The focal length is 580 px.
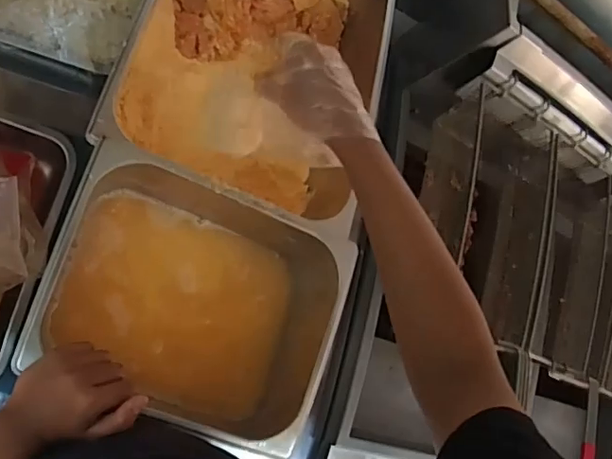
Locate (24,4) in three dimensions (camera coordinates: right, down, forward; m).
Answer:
(-0.333, -0.289, 0.624)

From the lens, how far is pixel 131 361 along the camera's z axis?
632 mm

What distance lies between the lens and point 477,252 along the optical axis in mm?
945

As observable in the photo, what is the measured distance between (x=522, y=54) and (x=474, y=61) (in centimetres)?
18.2

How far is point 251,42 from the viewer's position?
32.82 inches

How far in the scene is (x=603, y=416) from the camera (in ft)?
3.60

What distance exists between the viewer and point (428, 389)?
19.26 inches

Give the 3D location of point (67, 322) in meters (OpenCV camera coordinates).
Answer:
(-0.267, 0.106, 0.611)

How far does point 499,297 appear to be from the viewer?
3.076 ft

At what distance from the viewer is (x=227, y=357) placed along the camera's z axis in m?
0.69

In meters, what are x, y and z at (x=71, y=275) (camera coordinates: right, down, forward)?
(-0.268, 0.053, 0.626)

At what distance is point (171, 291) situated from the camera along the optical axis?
678 mm

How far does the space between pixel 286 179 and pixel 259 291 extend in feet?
0.55

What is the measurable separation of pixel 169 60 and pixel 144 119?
0.295 feet

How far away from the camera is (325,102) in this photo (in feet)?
1.83
